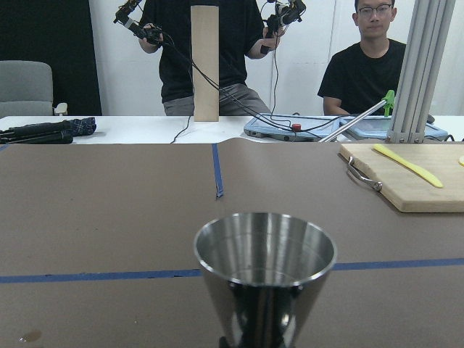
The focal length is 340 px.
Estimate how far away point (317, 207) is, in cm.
44.4
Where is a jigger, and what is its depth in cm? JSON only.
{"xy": [266, 262], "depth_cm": 20.8}
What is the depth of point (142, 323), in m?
0.264
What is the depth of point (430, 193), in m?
0.446
